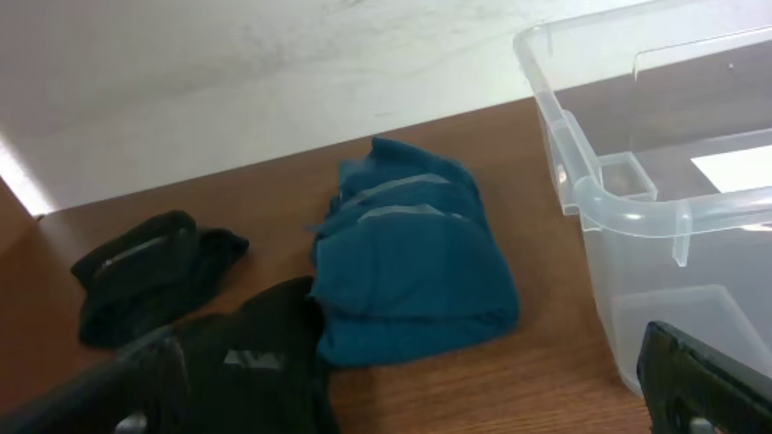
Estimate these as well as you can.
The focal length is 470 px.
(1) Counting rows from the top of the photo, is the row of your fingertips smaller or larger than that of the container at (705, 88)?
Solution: larger
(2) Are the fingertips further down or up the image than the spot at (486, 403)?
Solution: up
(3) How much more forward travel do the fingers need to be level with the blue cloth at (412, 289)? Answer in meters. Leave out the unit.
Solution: 0.150
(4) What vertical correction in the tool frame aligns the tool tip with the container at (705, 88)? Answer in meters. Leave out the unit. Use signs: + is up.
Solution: -0.031
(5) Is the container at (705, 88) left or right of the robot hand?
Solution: right
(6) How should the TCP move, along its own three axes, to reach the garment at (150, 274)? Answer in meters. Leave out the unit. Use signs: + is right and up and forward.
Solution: -0.224, -0.168, 0.246
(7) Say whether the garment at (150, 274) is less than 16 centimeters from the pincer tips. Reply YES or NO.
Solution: NO
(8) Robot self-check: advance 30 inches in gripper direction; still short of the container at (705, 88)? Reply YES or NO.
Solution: NO
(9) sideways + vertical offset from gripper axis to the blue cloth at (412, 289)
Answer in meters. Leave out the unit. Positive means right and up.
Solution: -0.002, -0.105
